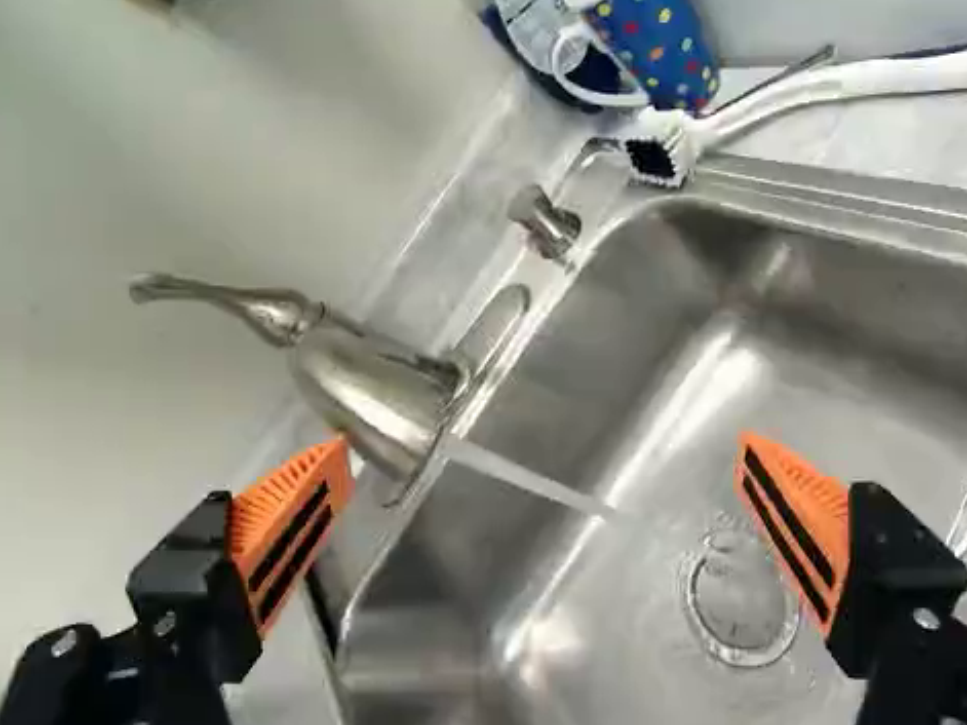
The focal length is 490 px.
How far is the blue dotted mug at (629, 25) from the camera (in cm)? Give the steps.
True size: about 11.5 cm
Opposite edges: (551, 53), (691, 4)
Size in the image = sqrt((691 - 551)^2 + (53 - 4)^2) = 148 px
Depth = focal length * true size / size in the image = 490 * 11.5 / 148 = 38.1 cm
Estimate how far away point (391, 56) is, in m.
0.450
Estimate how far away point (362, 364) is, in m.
0.242
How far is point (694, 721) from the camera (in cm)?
44.0
